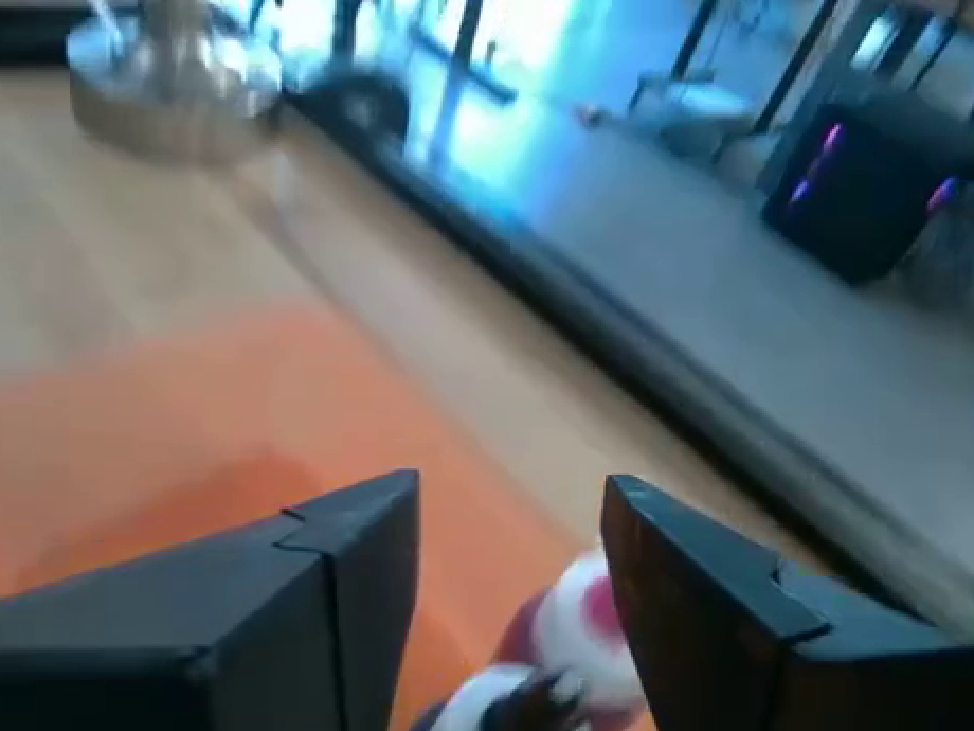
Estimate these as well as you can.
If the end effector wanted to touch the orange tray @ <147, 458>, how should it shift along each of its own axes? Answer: left 127 millimetres; down 61 millimetres; forward 136 millimetres
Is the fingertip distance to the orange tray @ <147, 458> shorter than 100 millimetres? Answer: no
